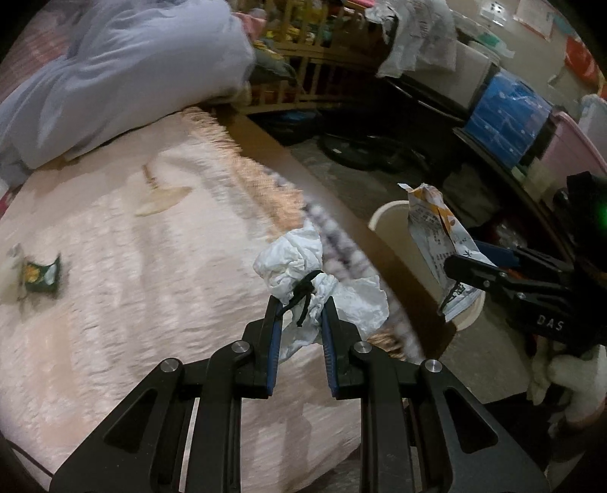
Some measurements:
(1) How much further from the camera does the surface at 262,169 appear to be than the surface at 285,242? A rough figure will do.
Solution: 12 centimetres.
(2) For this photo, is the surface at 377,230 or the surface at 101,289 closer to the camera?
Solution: The surface at 101,289.
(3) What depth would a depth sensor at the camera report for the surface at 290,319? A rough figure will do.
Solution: 11 centimetres.
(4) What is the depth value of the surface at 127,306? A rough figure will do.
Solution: 15 centimetres.
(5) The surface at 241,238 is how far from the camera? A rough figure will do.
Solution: 20 centimetres.
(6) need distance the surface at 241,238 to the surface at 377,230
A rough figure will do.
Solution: 29 centimetres.
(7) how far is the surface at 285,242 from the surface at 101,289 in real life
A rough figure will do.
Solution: 19 centimetres.
